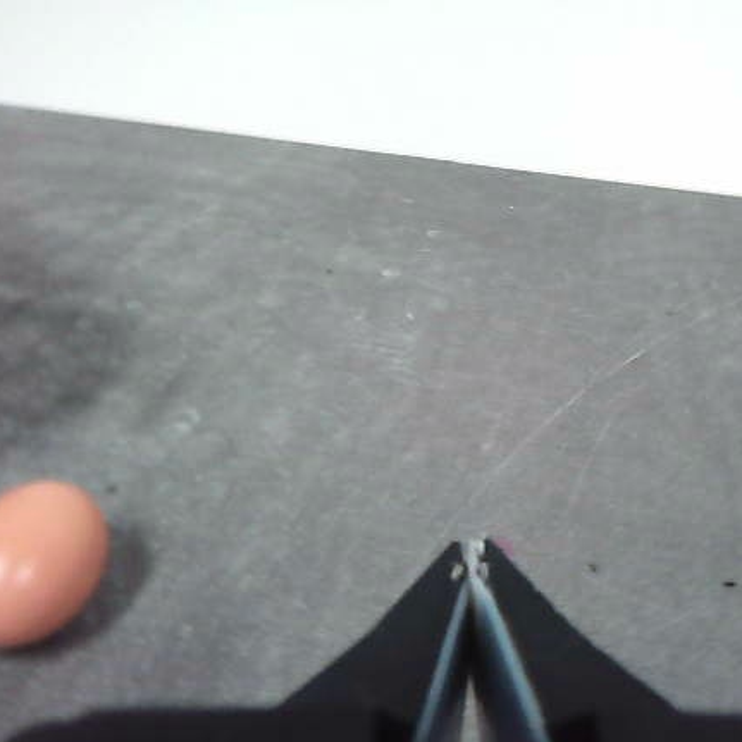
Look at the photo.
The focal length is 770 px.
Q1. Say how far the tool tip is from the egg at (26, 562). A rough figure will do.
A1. Around 7 inches

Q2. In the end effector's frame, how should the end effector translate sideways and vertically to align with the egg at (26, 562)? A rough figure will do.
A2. Left: 5 inches, then down: 2 inches

